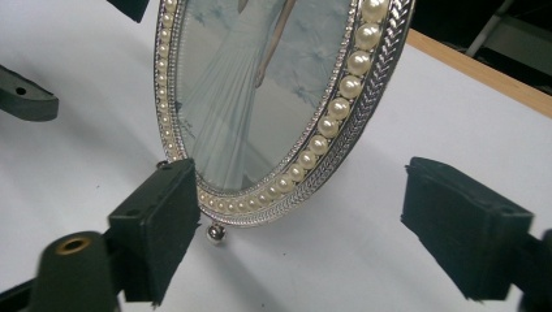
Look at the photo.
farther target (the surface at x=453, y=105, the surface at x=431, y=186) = surface at x=453, y=105
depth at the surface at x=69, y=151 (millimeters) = 185
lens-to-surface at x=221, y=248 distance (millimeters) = 160
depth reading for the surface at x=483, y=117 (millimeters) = 278
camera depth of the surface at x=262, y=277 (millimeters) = 153
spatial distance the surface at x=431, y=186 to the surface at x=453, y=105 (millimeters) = 249
